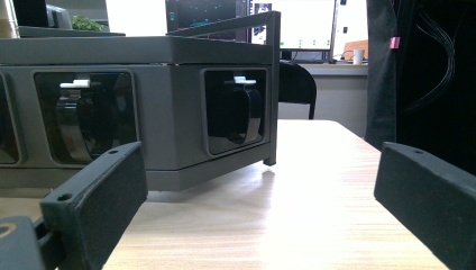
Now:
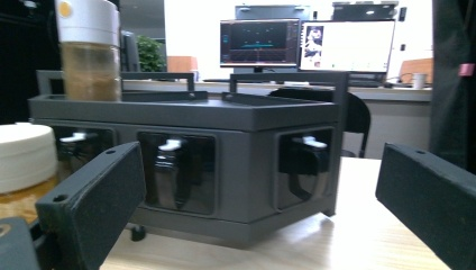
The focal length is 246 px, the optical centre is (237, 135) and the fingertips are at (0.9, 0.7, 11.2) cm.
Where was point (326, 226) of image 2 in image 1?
[266, 175]
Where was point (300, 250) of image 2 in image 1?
[239, 197]
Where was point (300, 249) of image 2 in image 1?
[239, 196]
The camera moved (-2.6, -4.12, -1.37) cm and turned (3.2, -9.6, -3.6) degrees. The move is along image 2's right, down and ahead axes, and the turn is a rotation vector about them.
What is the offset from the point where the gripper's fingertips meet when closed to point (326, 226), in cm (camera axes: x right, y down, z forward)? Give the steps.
In image 1: (266, 175)
Lens distortion: small
Without the rotation = (266, 175) rotated by (-3.2, 9.6, 3.6) degrees = (306, 194)
Disparity in y = 194 − 226 = -32 px
Pixels from centre = 194 − 135 = 59 px
Depth = (focal length × move down − pixels from centre × move ahead) / disparity = (246 × (-4.12) − 59 × (-1.37)) / (-32) = (-1013.52 − (-80.83)) / (-32) = -932.69 / (-32) = 29.1 cm
Right of the camera ≈ 10.6 cm
Down from the camera ≈ 10.9 cm
Offset = (right, down, depth) − fingertips = (10.6, 10.9, 29.1) − (0.9, 0.7, 11.2) = (9.7, 10.2, 17.9) cm
Would the fingertips close on that exact spot? no
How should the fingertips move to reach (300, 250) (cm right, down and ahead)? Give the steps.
In image 1: (239, 197)
Lens distortion: small
Without the rotation = (239, 197) rotated by (-3.2, 9.6, 3.6) degrees = (277, 214)
Disparity in y = 214 − 250 = -36 px
Pixels from centre = 214 − 135 = 79 px
Depth = (focal length × move down − pixels from centre × move ahead) / disparity = (246 × (-4.12) − 79 × (-1.37)) / (-36) = (-1013.52 − (-108.23)) / (-36) = -905.29 / (-36) = 25.1 cm
Right of the camera = (x − centre x) × depth / focal length = (300 − 237) × 25.1 / 246 = 6.4 cm
Down from the camera = (y − centre y) × depth / focal length = (250 − 135) × 25.1 / 246 = 11.7 cm
Offset = (right, down, depth) − fingertips = (6.4, 11.7, 25.1) − (0.9, 0.7, 11.2) = (5.5, 11.0, 13.9) cm
Would the fingertips close on that exact spot? no
